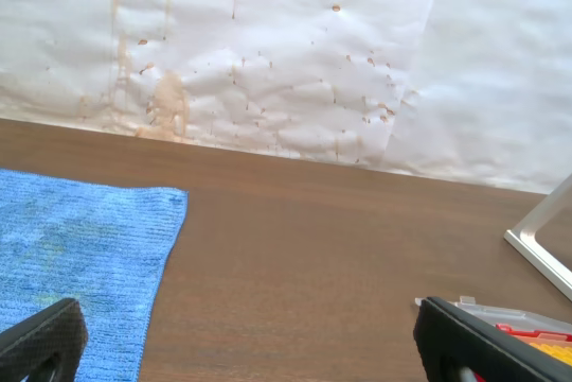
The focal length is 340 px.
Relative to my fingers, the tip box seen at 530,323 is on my right.
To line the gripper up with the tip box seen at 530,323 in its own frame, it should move 28 cm to the right and 20 cm down.
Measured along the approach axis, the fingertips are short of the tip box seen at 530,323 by 20 cm.
